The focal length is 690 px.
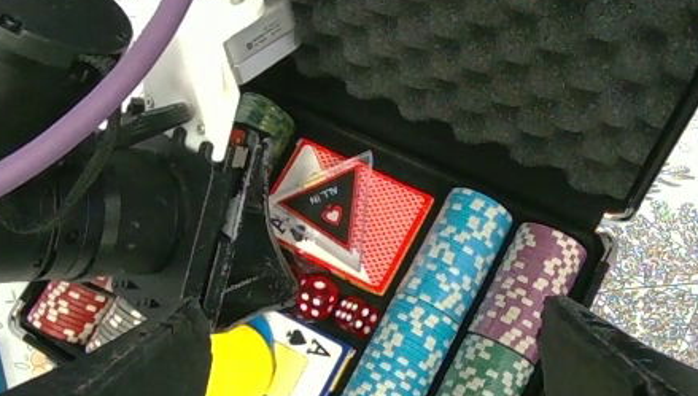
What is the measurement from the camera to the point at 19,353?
1.446 ft

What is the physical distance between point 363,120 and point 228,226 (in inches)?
5.25

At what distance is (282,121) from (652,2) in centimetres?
22.9

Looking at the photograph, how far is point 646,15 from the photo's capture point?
0.841ft

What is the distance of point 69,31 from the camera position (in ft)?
0.677

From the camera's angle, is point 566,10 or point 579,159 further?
point 579,159

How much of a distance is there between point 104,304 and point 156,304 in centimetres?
10.5

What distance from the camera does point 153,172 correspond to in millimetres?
293

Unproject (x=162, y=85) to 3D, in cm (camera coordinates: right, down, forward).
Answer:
(-8.0, -4.8, 30.1)

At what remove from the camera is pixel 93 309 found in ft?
1.310

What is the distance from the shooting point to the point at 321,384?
1.218 feet

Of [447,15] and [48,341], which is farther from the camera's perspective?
[48,341]

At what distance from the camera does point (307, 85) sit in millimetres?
424

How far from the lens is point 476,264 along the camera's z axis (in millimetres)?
366

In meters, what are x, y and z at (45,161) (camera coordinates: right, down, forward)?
(-0.078, -0.009, 0.180)

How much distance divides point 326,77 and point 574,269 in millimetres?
182

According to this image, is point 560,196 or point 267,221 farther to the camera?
point 560,196

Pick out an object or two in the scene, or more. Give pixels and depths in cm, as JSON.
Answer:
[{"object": "yellow disc", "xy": [239, 371], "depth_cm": 37.0}]
